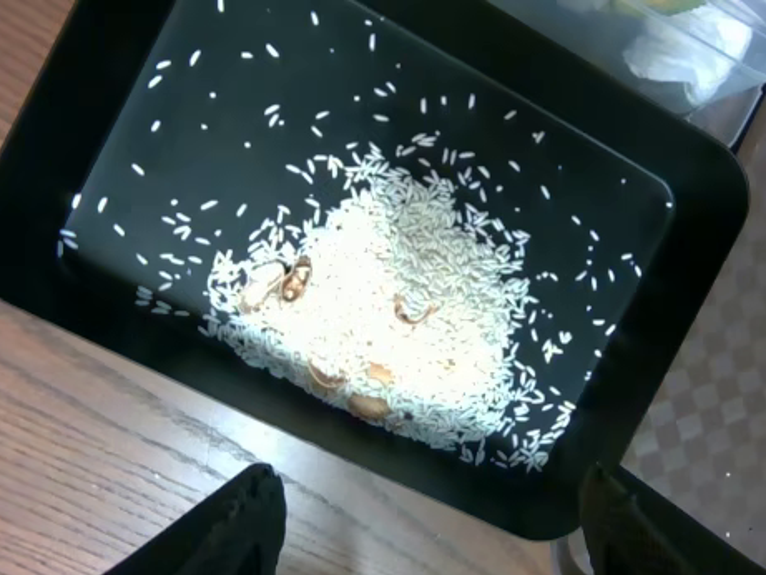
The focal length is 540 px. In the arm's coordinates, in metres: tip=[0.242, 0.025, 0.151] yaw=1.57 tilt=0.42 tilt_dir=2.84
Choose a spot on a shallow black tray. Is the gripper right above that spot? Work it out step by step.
Shallow black tray: at (647, 150)
Where the gripper would land: (381, 354)
Error right in the picture: about 0.121 m
Error up in the picture: about 0.095 m
Picture right, in the arm's axes = (cos(yaw), sin(yaw)) = (cos(1.57), sin(1.57)) = (0.001, 1.000)
Picture up, in the arm's axes = (-sin(yaw), cos(yaw)) = (-1.000, 0.001)
Move = error right * picture right + error up * picture up = 0.121 * (0.001, 1.000) + 0.095 * (-1.000, 0.001) = (-0.095, 0.121) m
Goal = tip + move = (0.242, 0.025) + (-0.095, 0.121) = (0.147, 0.146) m
Distance to move = sqrt((-0.095)^2 + 0.121^2) = 0.154 m
Lined up (within 0.02 m)? 0.154 >= 0.02, so no
